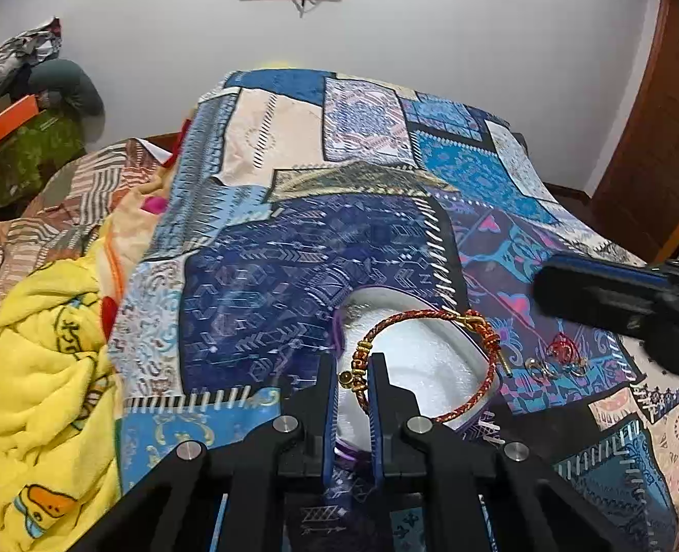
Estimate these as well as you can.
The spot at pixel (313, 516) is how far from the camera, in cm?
Around 12 cm.
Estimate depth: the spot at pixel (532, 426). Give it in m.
Estimated at 0.16 m.
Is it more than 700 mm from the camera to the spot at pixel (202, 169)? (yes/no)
no
